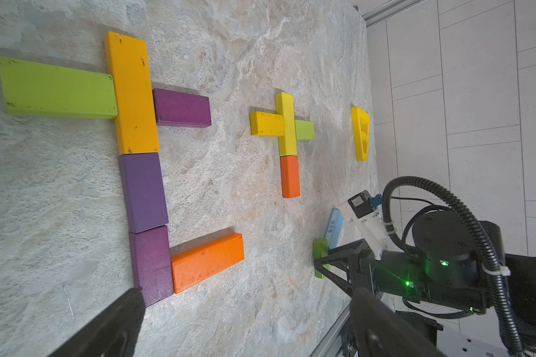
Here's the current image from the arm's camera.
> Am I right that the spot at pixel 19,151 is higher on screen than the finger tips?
Yes
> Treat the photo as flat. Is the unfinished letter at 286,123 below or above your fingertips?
Above
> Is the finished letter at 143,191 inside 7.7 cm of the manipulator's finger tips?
No
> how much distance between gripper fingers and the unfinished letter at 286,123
10.6 in
